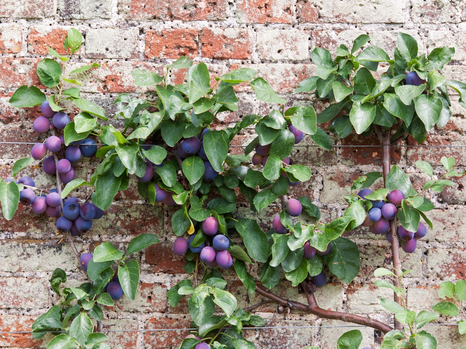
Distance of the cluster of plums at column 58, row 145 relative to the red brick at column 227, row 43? 0.41 metres.
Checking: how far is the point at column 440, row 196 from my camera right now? 1.42 metres.
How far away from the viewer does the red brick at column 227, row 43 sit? 1.45 metres.
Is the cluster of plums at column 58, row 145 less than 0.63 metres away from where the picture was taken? Nope.
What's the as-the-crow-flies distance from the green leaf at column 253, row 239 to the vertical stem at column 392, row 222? 0.27 metres.
